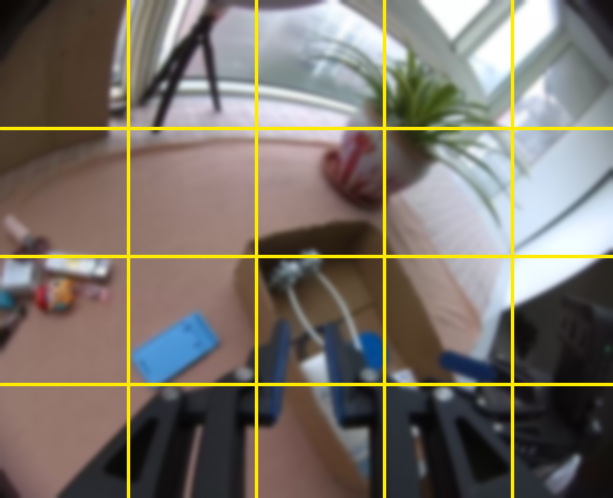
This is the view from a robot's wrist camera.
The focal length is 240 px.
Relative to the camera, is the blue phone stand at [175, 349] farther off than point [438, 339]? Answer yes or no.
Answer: no
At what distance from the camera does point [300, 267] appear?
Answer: Point [300, 267] sits about 23.5 centimetres away.
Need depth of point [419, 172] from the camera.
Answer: 34.0 centimetres, roughly.
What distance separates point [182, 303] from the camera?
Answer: I'd estimate 20.3 centimetres.
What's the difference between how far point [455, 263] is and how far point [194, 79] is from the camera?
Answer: Point [455, 263] is 12.9 centimetres farther back.
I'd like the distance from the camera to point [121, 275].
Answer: Around 18.4 centimetres.
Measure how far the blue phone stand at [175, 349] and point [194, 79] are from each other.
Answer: 50.5 centimetres or so.
